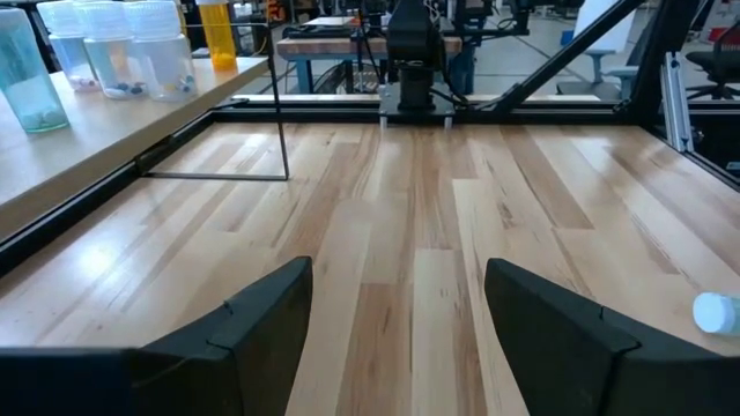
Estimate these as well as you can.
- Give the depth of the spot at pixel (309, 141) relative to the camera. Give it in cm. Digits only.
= 58.5
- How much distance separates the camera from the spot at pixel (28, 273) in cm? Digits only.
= 33.3
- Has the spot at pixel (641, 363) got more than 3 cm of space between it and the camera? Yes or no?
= Yes.
